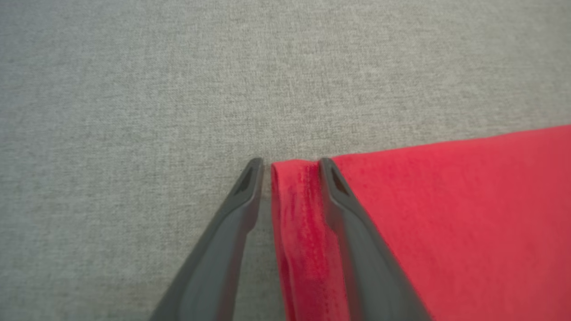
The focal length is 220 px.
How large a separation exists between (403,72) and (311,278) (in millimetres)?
108

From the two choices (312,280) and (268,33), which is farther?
(268,33)

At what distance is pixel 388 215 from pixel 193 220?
0.083 meters

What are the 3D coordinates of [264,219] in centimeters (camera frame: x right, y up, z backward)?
(-0.9, -2.6, -9.6)

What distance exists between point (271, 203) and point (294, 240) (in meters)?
0.018

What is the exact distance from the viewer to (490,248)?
0.302 feet

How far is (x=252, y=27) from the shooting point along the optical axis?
0.117m

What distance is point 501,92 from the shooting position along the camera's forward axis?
4.33 inches

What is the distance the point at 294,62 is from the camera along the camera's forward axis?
112mm

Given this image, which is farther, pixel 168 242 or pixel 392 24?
pixel 392 24

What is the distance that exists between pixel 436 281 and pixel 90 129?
0.169m

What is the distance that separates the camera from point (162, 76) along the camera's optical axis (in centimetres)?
11.0

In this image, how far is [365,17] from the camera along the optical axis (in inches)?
4.74

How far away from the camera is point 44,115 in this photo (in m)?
0.105

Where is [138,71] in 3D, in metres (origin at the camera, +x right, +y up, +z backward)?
(-0.076, 0.046, -0.110)

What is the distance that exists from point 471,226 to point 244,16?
0.501 feet

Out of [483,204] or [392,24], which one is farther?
[392,24]

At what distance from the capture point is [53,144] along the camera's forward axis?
101 mm

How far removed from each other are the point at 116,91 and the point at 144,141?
3.3cm

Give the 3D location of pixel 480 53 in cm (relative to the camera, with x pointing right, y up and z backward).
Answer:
(10.8, 5.9, -11.6)

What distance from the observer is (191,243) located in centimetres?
9.1
